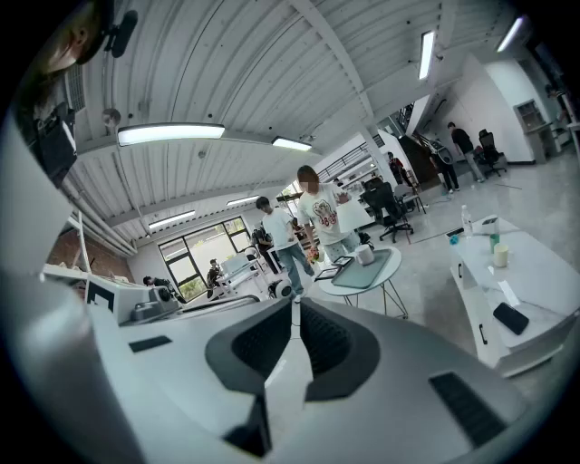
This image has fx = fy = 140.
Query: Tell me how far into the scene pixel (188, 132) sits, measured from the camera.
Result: 112.2 cm.
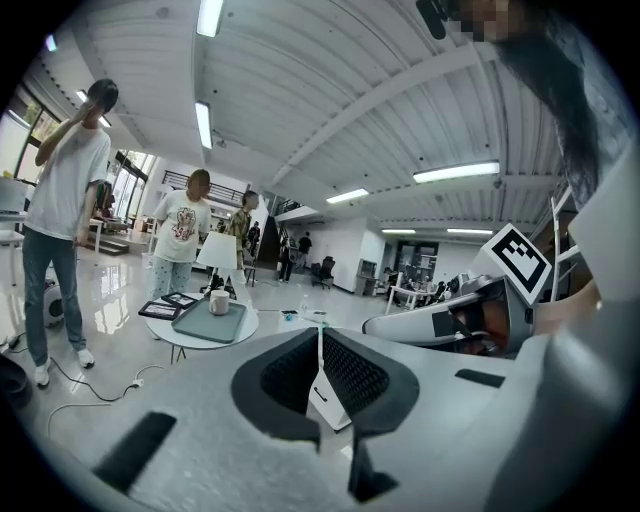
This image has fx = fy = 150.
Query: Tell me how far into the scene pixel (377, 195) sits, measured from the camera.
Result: 347.9 cm.
